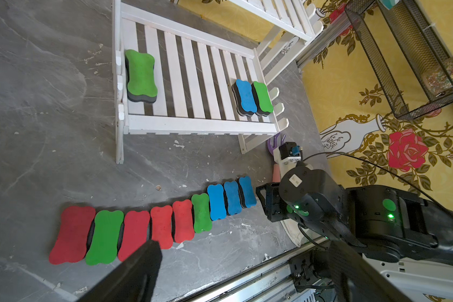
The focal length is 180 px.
**Question:** Teleop question: on the wrist feed, do I drive up or down to aim at the green eraser located at (139,62)?
**Answer:** Up

**Question:** Could you estimate how far the green eraser located at (139,62) is from the camera? Give it in millimeters.
**Answer:** 257mm

**Question:** Give the along-axis distance from the fingertip plane to the blue eraser located at (214,190). Give it in millimeters.
**Answer:** 257mm

